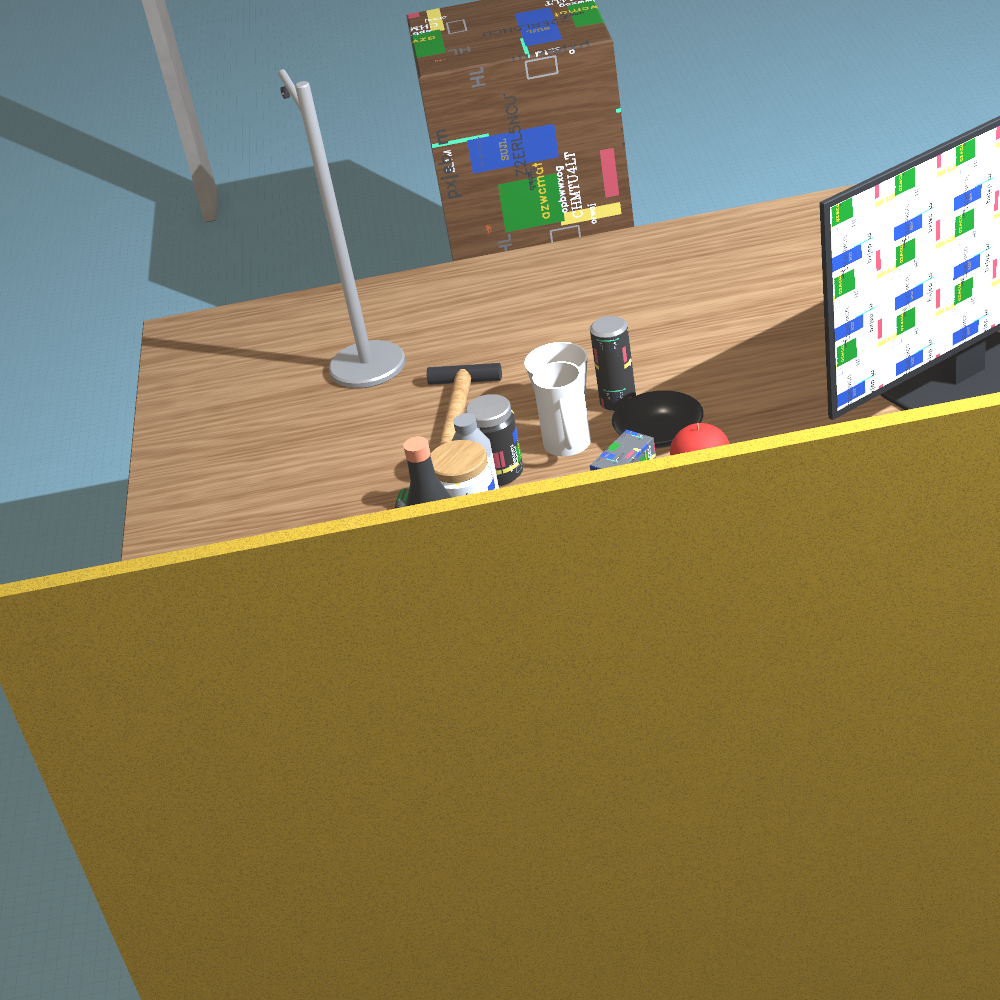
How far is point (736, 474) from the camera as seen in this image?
5.597ft

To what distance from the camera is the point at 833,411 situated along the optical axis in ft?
7.381

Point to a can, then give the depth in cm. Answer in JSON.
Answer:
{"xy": [612, 361], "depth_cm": 241.3}

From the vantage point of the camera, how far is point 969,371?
2.386m

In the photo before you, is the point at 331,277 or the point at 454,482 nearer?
the point at 454,482

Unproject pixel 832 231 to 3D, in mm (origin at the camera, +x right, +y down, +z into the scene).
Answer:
(405, -327, 2095)

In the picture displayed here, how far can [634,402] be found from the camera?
96.09 inches

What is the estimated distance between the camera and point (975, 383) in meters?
2.379

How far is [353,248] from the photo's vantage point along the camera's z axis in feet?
14.195

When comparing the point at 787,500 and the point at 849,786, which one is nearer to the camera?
the point at 787,500

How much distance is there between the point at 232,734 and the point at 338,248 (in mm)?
933

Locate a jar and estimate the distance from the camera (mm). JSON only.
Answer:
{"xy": [499, 434], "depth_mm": 2316}

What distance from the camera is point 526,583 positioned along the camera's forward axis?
1.757m

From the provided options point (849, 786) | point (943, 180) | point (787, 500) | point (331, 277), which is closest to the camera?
point (787, 500)

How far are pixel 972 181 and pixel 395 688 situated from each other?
39.65 inches

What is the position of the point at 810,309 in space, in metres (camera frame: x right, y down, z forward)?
(0.471, -0.289, 2.609)

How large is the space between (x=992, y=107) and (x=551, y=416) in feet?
8.312

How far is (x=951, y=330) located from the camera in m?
2.307

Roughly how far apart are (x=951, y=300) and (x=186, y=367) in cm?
119.5
